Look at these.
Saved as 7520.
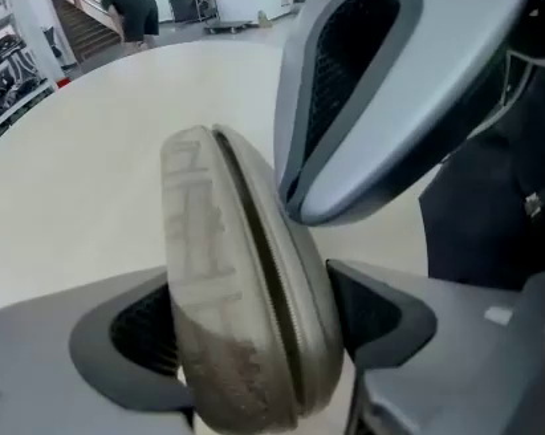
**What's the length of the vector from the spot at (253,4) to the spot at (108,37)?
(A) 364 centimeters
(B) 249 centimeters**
(A) 364 centimeters

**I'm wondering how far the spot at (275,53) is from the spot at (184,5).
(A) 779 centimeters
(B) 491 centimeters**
(B) 491 centimeters

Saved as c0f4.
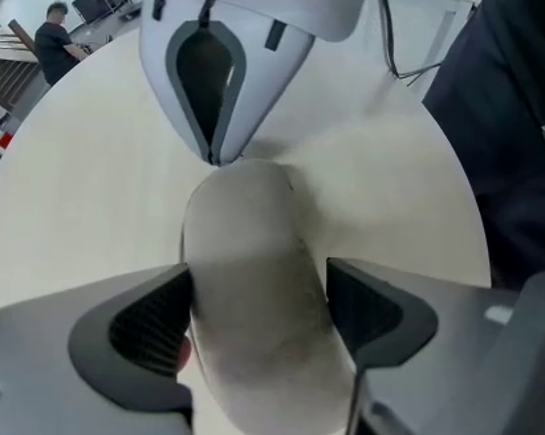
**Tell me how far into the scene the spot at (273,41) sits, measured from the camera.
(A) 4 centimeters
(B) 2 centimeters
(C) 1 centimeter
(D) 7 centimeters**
(D) 7 centimeters

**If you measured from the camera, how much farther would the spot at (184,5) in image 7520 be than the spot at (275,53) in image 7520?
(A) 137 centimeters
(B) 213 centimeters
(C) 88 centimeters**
(B) 213 centimeters

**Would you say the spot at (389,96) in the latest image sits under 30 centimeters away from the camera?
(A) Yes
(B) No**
(A) Yes

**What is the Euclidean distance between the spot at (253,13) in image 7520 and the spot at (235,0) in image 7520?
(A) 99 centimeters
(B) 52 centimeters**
(B) 52 centimeters

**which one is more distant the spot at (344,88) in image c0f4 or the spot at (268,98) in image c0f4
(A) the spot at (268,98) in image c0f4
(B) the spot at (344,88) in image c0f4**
(B) the spot at (344,88) in image c0f4

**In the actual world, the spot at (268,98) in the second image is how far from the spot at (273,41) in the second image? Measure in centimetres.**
3 centimeters

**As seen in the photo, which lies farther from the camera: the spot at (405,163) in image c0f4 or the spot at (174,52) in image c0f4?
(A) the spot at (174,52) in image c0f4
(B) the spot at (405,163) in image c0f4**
(B) the spot at (405,163) in image c0f4

